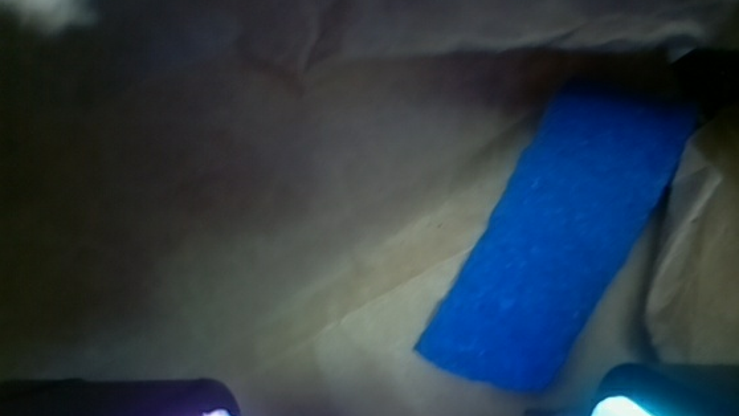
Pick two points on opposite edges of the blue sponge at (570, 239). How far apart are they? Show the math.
Actual size ≈ 2.6 cm
Edge pixels: (501, 200), (620, 267)
Apparent size = √((620 − 501)² + (267 − 200)²) = 137 px
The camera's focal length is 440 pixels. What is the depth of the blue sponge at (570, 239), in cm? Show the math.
Distance from the camera = focal length × actual size ÷ apparent size = 440 × 2.6 ÷ 137 = 8.4 cm
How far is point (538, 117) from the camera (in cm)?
10.4
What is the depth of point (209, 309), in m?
0.106
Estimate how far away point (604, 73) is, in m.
0.095
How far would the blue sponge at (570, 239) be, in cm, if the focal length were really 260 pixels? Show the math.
Distance from the camera = focal length × actual size ÷ apparent size = 260 × 2.6 ÷ 137 = 4.9 cm
